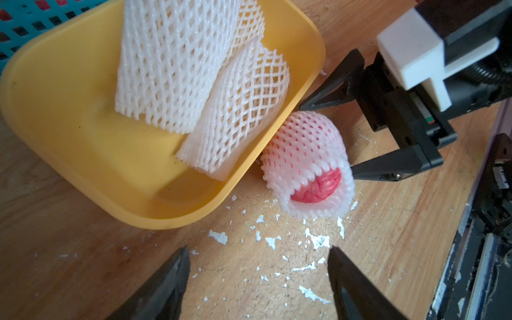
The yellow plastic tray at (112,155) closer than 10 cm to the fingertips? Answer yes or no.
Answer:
No.
